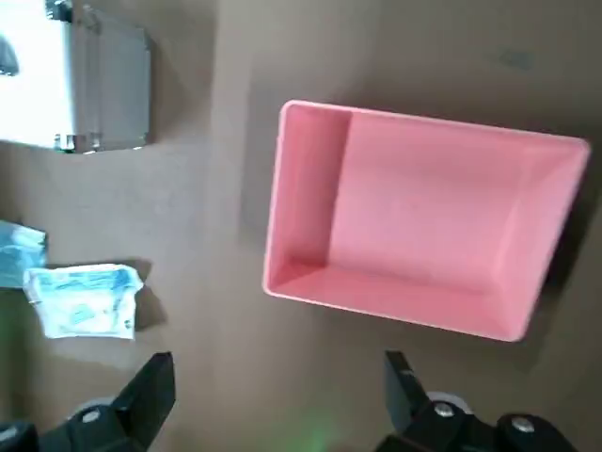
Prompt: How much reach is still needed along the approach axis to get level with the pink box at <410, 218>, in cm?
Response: around 36.2 centimetres

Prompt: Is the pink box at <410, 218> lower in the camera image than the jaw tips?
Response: no

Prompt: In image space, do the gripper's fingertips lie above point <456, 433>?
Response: yes

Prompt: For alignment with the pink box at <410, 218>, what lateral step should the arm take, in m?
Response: 0.159 metres to the right

